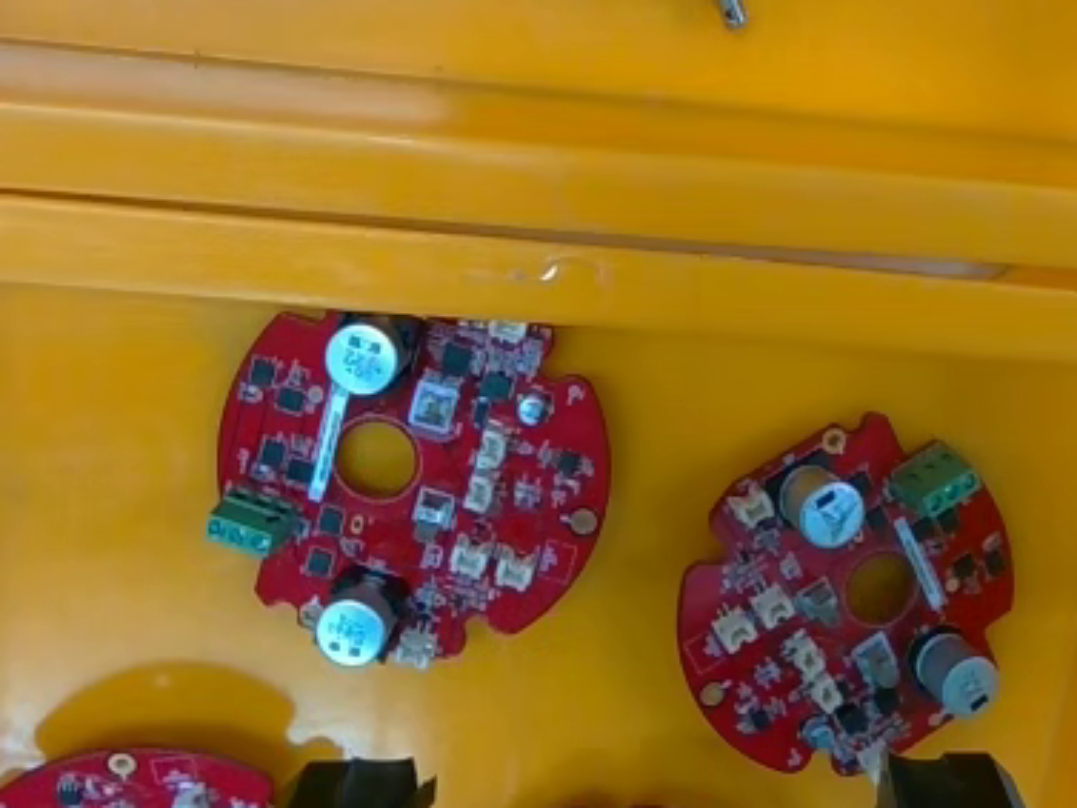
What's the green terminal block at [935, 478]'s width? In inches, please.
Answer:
0.7in.
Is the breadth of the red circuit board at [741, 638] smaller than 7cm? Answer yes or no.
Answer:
No.
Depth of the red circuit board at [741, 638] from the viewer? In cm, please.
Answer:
27.4cm.
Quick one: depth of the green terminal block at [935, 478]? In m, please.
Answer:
0.277m.
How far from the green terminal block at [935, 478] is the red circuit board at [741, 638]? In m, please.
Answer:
0.062m.
